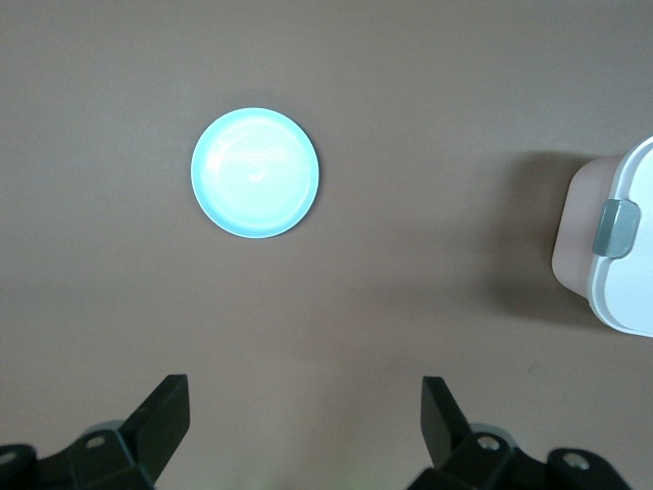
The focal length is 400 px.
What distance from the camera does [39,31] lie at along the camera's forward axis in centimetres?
56.1

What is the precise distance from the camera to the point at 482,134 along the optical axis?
57.4cm

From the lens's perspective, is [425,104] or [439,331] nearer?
[425,104]

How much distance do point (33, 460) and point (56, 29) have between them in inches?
26.25

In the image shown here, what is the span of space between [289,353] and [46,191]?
0.447 metres

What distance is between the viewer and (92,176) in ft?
1.940

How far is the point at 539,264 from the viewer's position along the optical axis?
602 mm

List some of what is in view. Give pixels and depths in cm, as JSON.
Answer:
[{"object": "blue plate", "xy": [256, 174], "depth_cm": 58.1}]

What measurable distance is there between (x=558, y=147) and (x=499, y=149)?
0.285 ft

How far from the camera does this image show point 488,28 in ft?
1.809

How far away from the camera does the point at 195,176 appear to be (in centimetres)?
57.5

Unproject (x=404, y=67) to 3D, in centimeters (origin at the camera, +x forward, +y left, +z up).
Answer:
(56.2, -10.7, 25.9)

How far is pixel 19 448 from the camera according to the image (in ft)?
0.327

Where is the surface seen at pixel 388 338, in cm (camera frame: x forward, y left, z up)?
(62.3, -9.2, -14.0)

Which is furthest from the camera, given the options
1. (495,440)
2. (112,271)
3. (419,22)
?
(112,271)

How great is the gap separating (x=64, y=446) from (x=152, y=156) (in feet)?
1.671

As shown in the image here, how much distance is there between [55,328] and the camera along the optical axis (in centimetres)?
62.9

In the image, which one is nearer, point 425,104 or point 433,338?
point 425,104
